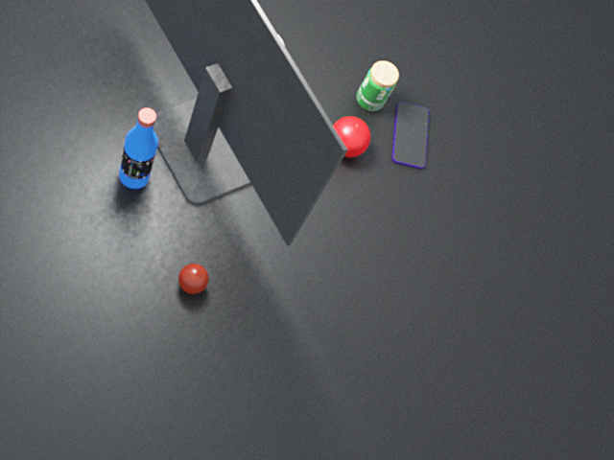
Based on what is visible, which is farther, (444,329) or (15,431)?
(444,329)

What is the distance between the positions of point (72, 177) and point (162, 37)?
388 mm

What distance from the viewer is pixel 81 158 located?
1.957 meters

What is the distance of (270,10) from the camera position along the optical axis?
2.223 meters

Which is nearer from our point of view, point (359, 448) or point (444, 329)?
point (359, 448)

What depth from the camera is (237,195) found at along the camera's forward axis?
6.597ft

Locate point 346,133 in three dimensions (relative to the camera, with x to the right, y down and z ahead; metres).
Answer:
(0.082, -0.198, 2.052)

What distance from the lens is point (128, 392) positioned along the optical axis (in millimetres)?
1791

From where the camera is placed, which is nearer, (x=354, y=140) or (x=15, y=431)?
(x=15, y=431)

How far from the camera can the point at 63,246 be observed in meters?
1.873

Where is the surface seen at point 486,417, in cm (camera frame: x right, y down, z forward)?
(35.2, 36.7, 195.0)

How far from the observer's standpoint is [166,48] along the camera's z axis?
6.931 ft

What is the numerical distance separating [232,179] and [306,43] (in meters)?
0.399

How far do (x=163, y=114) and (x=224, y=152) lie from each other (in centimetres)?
14.6

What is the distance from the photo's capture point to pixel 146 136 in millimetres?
1806

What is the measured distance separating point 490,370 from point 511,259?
0.259 meters

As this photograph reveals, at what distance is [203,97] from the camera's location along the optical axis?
6.045 feet

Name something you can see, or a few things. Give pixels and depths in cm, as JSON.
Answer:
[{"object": "phone", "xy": [411, 135], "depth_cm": 217.0}, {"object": "ball", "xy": [193, 278], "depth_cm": 185.4}]
